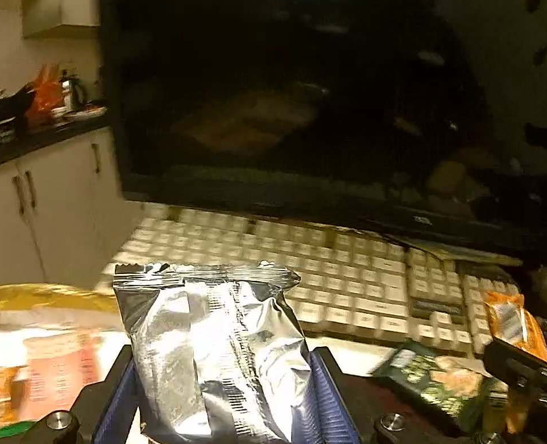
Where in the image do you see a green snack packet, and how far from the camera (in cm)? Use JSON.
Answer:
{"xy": [435, 380], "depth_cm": 22.4}

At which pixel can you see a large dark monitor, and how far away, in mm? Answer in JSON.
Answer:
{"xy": [344, 67], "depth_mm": 308}

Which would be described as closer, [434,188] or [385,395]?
[385,395]

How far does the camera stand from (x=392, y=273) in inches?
12.94

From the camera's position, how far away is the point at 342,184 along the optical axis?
36.4 centimetres

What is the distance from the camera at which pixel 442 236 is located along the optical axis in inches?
14.51

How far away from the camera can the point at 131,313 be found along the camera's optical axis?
11.0 cm

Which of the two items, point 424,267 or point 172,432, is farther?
point 424,267

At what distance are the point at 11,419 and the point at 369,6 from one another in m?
0.432

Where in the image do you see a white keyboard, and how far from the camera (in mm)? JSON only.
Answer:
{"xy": [315, 277], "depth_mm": 318}

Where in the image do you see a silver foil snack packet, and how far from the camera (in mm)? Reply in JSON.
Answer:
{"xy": [219, 374], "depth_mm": 96}

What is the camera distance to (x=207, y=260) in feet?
1.076

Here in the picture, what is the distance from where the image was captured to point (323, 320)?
277mm

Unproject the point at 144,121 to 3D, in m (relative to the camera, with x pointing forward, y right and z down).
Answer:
(0.363, -0.141, -0.116)

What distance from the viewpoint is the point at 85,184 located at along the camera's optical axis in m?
1.236

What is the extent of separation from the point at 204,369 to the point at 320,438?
0.042 meters

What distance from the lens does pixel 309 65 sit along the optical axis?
1.023ft

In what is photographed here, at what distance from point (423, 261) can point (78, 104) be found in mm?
1725

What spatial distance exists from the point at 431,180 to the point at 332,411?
1.032 feet

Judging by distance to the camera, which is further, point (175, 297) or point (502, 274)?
point (502, 274)

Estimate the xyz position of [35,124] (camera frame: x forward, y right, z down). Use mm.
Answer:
(1148, -946, -431)
